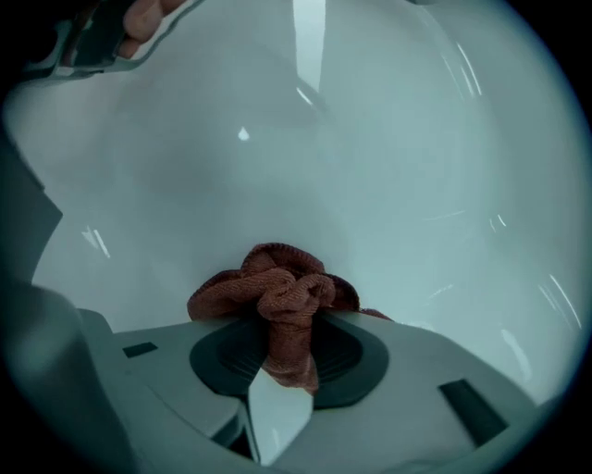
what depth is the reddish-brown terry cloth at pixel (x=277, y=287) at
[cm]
About 8.3 cm.
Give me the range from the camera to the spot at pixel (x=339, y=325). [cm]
About 6.5 cm.
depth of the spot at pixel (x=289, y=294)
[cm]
About 7.8 cm.
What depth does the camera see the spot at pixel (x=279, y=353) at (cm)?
About 8.4 cm.
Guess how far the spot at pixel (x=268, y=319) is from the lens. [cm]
About 8.6 cm.
